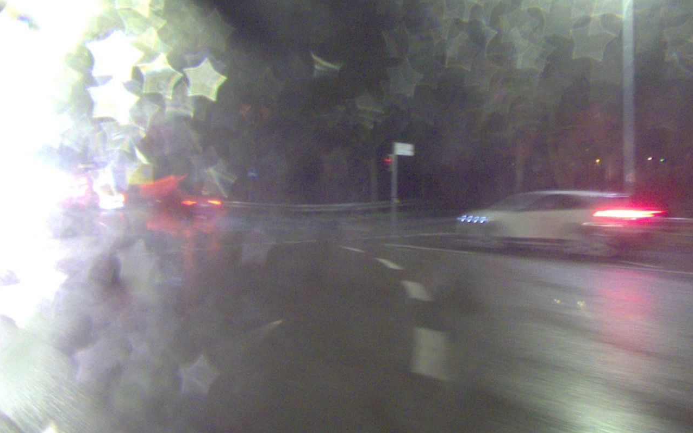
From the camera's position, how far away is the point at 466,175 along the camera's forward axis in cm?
4054

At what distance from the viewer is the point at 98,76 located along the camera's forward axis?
13.5 meters

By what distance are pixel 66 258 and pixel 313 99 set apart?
17483mm

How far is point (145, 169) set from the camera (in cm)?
5867

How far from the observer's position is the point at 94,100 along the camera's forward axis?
1350 cm

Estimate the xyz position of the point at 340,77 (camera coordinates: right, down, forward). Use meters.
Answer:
(-0.28, -6.43, 25.61)

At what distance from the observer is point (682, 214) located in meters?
10.5

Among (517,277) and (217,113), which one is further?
(217,113)

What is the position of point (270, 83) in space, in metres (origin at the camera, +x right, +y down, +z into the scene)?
(-10.58, -18.11, 75.40)

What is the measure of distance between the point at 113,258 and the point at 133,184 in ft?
161

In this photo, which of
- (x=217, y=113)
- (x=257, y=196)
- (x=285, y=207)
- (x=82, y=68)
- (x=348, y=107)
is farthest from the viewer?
(x=217, y=113)

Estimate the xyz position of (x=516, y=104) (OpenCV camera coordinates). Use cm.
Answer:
(696, -446, 2173)

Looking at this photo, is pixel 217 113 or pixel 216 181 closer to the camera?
pixel 217 113

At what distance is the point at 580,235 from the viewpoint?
11662 mm

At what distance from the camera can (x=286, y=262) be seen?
11.3 m

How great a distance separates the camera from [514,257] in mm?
12407

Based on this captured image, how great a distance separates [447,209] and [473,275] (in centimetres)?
2691

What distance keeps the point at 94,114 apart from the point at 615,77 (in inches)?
1090

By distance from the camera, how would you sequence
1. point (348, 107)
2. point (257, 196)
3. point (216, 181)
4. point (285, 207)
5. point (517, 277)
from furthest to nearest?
1. point (216, 181)
2. point (257, 196)
3. point (285, 207)
4. point (348, 107)
5. point (517, 277)

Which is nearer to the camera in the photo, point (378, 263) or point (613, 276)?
point (613, 276)

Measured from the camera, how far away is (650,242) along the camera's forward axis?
35.0 ft

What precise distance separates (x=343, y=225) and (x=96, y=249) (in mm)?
11879

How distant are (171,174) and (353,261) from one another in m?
52.1
